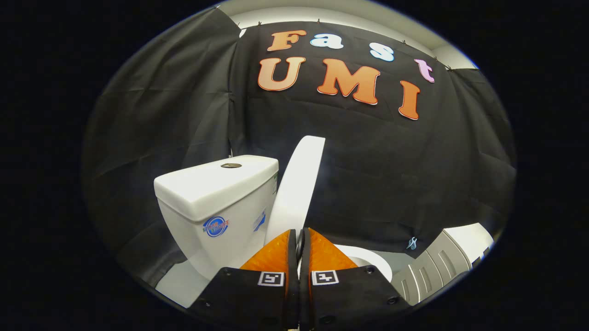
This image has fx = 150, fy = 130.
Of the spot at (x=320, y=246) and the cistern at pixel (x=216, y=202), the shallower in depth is the spot at (x=320, y=246).
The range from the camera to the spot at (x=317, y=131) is 89 centimeters.
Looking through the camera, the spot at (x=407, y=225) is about 87 centimeters away.
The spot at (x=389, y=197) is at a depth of 87 centimeters.
